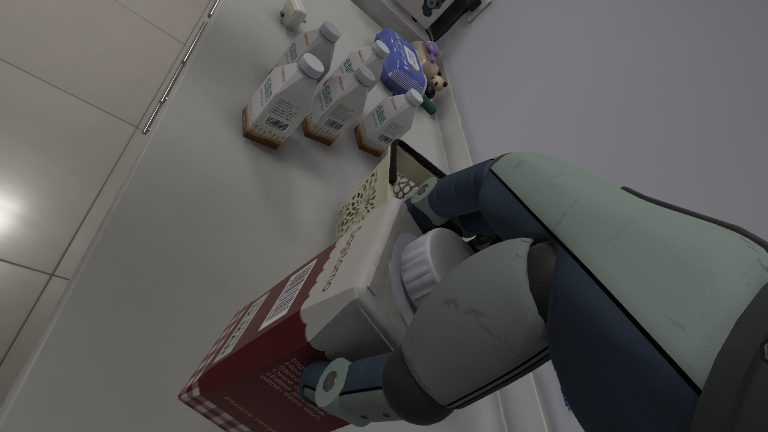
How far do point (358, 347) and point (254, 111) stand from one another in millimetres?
492

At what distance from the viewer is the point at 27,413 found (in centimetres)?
27.4

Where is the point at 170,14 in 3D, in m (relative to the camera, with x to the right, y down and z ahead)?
(-0.966, -0.912, 1.857)

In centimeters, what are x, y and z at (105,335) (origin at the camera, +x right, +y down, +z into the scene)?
(-22.2, 9.5, 32.8)

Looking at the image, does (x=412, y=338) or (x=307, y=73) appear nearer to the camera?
(x=412, y=338)

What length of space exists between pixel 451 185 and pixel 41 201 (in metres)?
1.335

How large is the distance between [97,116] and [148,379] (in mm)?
1329

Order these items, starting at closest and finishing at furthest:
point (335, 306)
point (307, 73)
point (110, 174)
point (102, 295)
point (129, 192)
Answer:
point (335, 306)
point (102, 295)
point (129, 192)
point (307, 73)
point (110, 174)

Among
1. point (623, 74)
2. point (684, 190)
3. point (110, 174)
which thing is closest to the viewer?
point (684, 190)

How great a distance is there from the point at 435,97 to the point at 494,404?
845 millimetres

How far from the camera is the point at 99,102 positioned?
1.368 m

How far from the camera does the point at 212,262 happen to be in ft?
1.402

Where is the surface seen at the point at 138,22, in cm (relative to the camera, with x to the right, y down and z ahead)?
(-101.1, -79.7, 169.1)

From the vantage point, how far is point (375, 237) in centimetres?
13.0

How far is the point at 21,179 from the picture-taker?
1086 mm

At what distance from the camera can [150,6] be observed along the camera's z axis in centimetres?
179.3

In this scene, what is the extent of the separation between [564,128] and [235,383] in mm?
796

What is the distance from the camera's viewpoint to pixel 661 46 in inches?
28.00

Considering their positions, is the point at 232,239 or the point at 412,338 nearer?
the point at 412,338

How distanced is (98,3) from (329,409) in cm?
204.4

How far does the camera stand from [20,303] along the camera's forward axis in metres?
0.948

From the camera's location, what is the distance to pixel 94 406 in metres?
0.300

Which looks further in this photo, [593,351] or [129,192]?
[129,192]
